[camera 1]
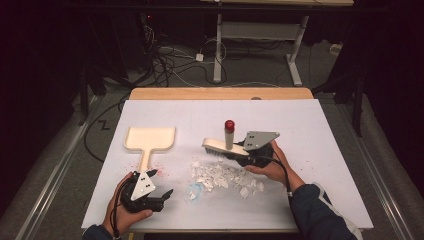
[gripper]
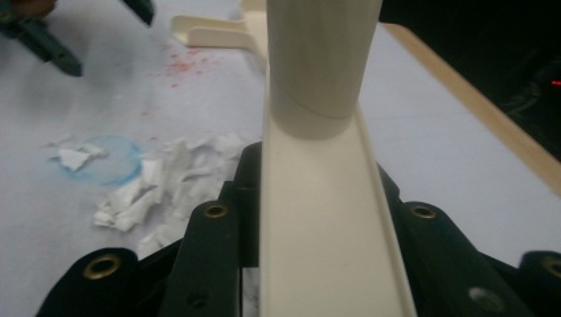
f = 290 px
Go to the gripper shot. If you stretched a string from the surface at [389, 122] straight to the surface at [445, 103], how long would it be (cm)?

11 cm

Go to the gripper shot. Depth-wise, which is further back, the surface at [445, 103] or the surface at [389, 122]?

The surface at [445, 103]

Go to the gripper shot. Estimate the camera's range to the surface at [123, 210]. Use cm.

17 cm

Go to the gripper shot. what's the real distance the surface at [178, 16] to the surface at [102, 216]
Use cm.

23 cm

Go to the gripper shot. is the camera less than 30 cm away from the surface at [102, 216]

Yes

